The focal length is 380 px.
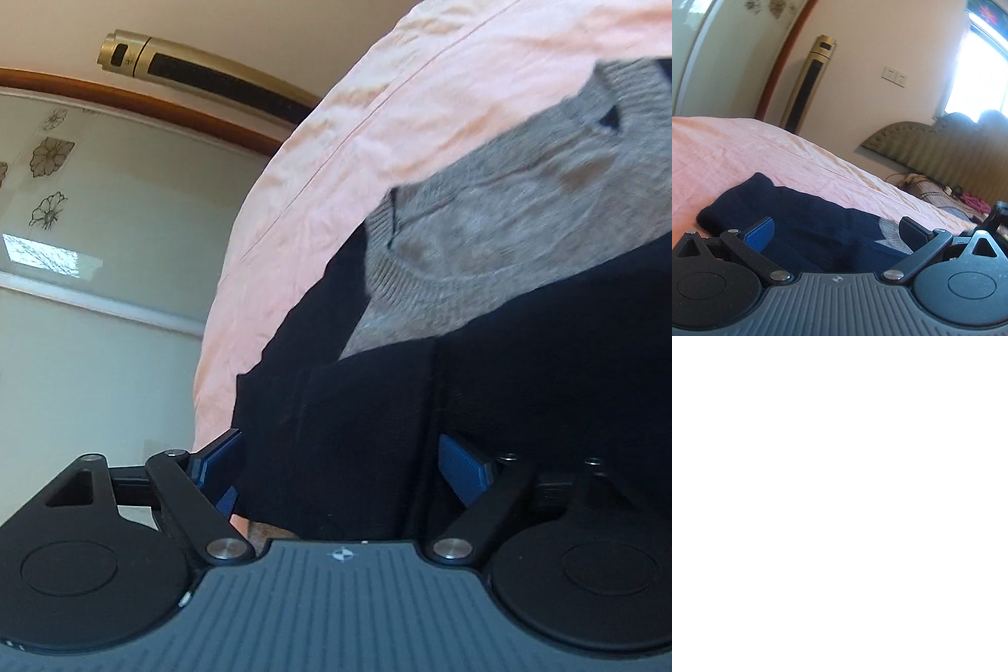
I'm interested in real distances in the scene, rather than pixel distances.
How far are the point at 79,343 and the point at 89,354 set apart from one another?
38 millimetres

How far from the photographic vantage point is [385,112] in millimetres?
280

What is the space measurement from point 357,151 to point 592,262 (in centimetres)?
24.7

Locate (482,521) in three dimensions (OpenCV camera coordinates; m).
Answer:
(0.028, 0.035, 0.063)

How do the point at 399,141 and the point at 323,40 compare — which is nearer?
the point at 399,141

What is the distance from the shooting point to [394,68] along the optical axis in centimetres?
28.7

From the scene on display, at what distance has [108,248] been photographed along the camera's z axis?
89.8 centimetres

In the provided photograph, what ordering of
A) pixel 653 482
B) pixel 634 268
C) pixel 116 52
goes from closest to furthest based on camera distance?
pixel 653 482 → pixel 634 268 → pixel 116 52

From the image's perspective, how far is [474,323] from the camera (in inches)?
6.04

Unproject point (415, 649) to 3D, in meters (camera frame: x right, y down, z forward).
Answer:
(0.010, 0.039, 0.035)

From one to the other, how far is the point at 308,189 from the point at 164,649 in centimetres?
40.6

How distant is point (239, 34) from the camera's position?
824 mm

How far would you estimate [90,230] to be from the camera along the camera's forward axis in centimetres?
88.0

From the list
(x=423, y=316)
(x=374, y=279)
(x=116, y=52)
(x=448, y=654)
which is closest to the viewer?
(x=448, y=654)

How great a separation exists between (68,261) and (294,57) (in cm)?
85.5

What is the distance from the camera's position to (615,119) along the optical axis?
0.104 m

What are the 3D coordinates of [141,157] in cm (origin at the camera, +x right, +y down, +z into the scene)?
(-63.4, -58.0, 103.9)

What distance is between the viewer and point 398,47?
0.292 metres

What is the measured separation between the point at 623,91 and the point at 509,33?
4.40 inches

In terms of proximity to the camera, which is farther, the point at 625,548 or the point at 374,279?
the point at 374,279

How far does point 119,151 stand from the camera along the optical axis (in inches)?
39.34

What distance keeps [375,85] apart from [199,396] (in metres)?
0.505

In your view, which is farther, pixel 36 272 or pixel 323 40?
pixel 323 40
